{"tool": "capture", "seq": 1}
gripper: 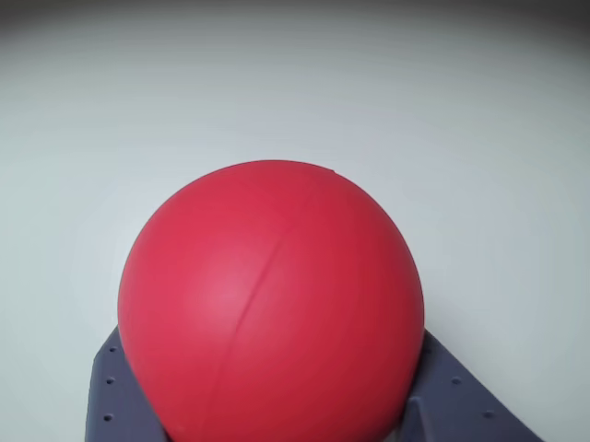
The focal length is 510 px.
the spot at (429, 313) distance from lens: 8.0 inches.
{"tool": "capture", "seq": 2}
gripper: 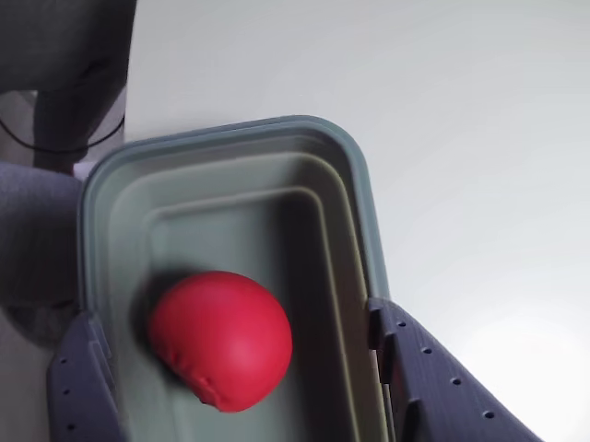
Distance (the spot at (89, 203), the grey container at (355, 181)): 4.4 inches.
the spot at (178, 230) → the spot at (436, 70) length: 7.5 inches.
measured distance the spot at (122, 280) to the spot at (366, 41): 8.7 inches.
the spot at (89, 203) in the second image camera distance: 7.5 inches.
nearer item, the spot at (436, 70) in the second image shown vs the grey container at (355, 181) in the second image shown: The grey container at (355, 181) in the second image shown.
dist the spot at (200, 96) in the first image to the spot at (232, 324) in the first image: 7.6 inches.
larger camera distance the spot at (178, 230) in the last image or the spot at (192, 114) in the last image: The spot at (192, 114) in the last image.
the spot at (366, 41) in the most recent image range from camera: 12.8 inches.
